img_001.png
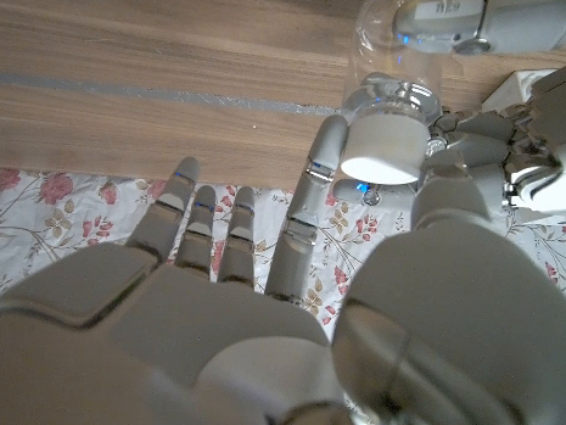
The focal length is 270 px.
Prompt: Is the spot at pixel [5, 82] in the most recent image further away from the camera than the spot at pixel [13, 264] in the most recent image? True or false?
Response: False.

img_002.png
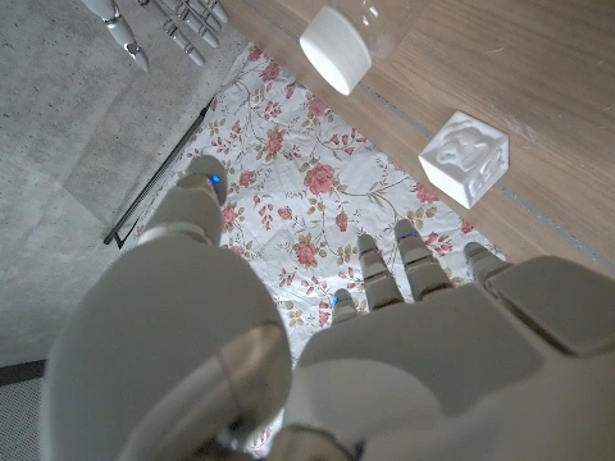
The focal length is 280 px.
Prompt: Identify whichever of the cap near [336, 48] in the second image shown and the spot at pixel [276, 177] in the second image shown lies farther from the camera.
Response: The spot at pixel [276, 177] in the second image shown.

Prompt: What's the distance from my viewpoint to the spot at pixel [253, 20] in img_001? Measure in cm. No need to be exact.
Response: Around 25 cm.

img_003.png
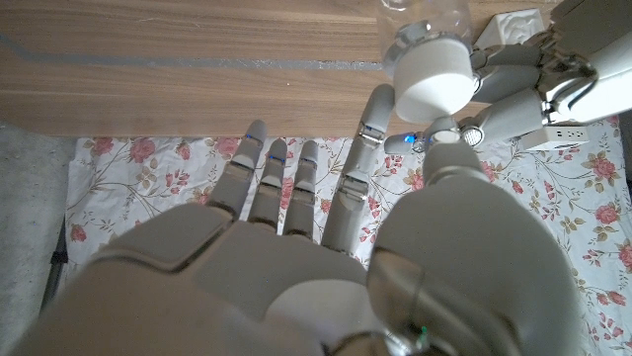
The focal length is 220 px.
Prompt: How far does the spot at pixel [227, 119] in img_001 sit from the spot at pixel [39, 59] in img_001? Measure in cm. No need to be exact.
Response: 21 cm or so.

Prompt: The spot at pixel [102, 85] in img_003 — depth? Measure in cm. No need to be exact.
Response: 36 cm or so.

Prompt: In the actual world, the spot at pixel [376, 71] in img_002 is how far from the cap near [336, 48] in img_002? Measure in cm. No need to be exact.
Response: It comes to 23 cm.

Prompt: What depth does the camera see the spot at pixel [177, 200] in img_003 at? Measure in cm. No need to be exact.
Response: 54 cm from the camera.

